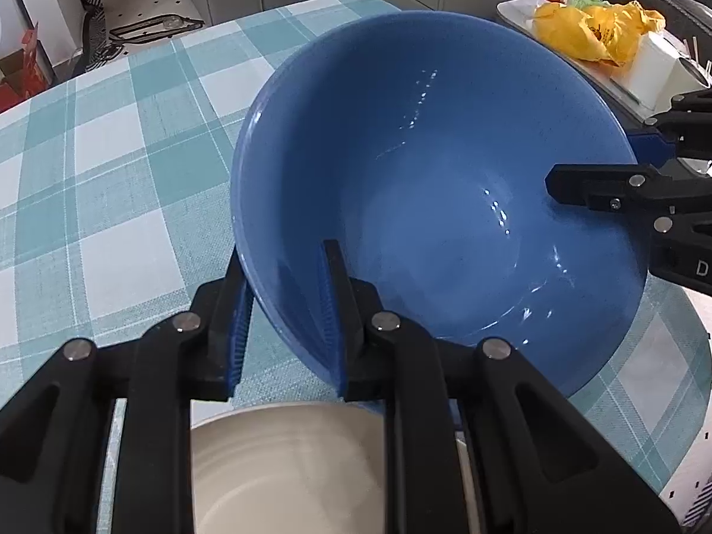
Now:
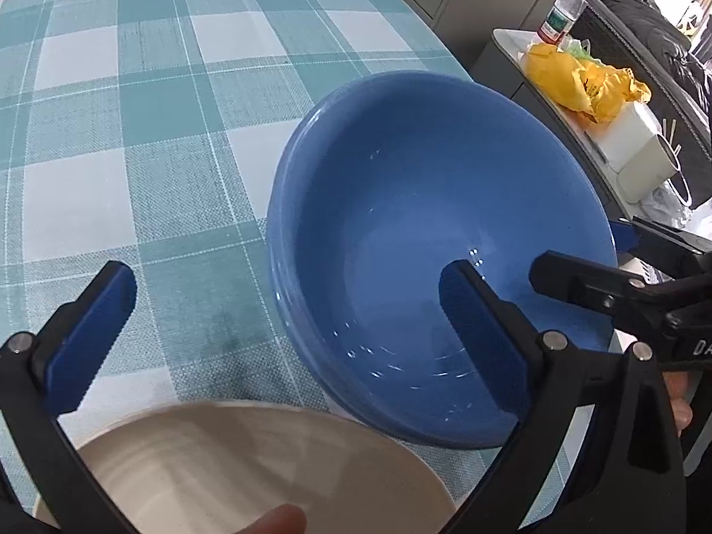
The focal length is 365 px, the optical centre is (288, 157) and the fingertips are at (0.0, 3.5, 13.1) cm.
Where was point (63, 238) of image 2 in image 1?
[121, 295]
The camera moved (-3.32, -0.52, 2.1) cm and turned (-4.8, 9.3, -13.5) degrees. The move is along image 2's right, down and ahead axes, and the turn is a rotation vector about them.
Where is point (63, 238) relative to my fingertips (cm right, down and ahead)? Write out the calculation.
In image 1: (121, 295)
Lens distortion: too large to triangulate
Estimated depth ≈ 18.4 cm
Right of the camera ≈ -13.4 cm
Down from the camera ≈ 4.8 cm
From the fingertips = (right, down, depth) - fingertips = (-13.4, 4.8, 18.4) - (0.0, 3.5, 13.1) = (-13.4, 1.3, 5.3) cm
Is that point where the fingertips would close? no
